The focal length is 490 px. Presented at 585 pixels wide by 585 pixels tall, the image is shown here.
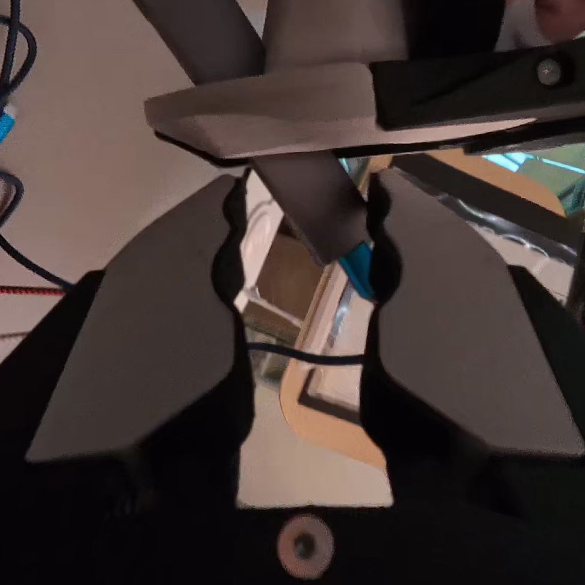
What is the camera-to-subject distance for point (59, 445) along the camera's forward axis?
0.229 feet

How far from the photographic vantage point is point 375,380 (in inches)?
2.97

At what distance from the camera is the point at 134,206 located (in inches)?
13.98

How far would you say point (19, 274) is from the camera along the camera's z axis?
0.285 meters

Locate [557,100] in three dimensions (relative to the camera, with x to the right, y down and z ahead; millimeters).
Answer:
(55, -40, 91)

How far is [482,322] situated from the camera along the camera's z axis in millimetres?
83

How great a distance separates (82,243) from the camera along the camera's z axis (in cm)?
32.2

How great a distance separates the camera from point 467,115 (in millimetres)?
94

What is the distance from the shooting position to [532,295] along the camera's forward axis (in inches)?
3.43

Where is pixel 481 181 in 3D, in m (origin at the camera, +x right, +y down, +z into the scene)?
(0.208, -0.126, 0.506)

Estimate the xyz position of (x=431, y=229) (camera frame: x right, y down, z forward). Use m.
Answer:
(0.030, -0.015, 0.102)

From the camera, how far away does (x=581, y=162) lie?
443.4 cm
